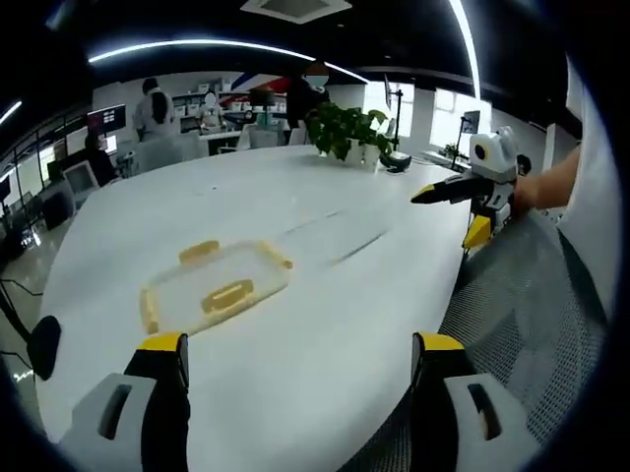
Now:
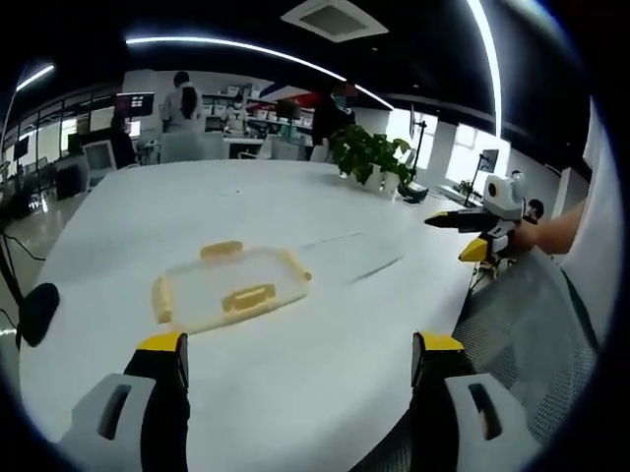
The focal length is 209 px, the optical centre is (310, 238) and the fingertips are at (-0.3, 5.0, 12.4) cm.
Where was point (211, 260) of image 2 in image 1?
[190, 263]
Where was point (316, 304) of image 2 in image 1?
[299, 292]
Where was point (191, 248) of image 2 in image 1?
[172, 254]
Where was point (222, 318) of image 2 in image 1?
[206, 319]
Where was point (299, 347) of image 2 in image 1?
[284, 339]
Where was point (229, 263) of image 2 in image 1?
[208, 263]
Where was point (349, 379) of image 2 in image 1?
[341, 367]
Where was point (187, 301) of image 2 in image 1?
[170, 308]
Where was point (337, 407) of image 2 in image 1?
[331, 398]
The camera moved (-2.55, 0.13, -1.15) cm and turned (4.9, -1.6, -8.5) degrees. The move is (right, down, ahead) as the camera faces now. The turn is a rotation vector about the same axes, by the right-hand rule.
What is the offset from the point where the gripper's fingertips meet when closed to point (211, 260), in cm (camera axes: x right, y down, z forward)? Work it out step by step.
In image 1: (190, 263)
Lens distortion: too large to triangulate
Estimated depth ≈ 26.5 cm
Right of the camera ≈ -13.7 cm
Down from the camera ≈ 3.0 cm
From the fingertips = (right, down, depth) − fingertips = (-13.7, 3.0, 26.5) − (-0.3, 5.0, 12.4) = (-13.4, -2.0, 14.1) cm
Between the fingers? no
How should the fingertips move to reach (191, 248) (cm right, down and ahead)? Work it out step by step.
In image 1: (172, 254)
Lens distortion: too large to triangulate
Estimated depth ≈ 29.5 cm
Right of the camera ≈ -19.0 cm
Down from the camera ≈ 1.6 cm
From the fingertips = (right, down, depth) − fingertips = (-19.0, 1.6, 29.5) − (-0.3, 5.0, 12.4) = (-18.7, -3.4, 17.1) cm
Between the fingers? no
